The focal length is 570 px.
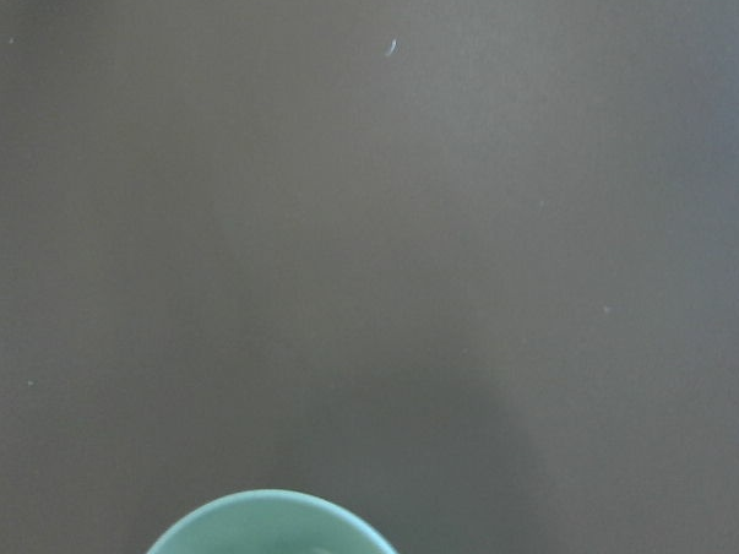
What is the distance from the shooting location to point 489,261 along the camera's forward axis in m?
0.28

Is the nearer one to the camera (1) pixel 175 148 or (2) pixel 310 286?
(2) pixel 310 286

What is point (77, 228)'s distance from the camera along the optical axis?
33.1 centimetres

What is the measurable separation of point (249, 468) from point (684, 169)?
0.851 feet

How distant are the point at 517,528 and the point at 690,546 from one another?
72 mm

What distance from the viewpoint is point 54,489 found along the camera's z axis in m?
0.30

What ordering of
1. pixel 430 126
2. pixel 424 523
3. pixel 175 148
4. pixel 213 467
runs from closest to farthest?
pixel 424 523, pixel 213 467, pixel 430 126, pixel 175 148

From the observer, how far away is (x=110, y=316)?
1.028 ft

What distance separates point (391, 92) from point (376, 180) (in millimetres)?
52

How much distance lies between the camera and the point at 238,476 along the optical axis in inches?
11.04

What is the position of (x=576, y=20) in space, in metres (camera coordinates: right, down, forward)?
(0.112, -0.139, 0.306)

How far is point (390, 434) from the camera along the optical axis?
0.27 metres

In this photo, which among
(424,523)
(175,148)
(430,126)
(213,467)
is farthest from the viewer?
(175,148)

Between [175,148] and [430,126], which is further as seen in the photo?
[175,148]

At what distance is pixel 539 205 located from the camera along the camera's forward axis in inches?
11.21

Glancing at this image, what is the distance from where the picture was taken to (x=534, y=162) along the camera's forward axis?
29.0 centimetres

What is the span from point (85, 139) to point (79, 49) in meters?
0.07

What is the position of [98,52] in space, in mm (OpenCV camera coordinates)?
(-171, -142, 359)

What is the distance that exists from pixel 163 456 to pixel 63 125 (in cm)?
21.2

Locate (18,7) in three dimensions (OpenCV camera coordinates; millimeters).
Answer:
(-235, -181, 380)

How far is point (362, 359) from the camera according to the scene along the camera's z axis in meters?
0.28

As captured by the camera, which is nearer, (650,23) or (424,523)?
(424,523)
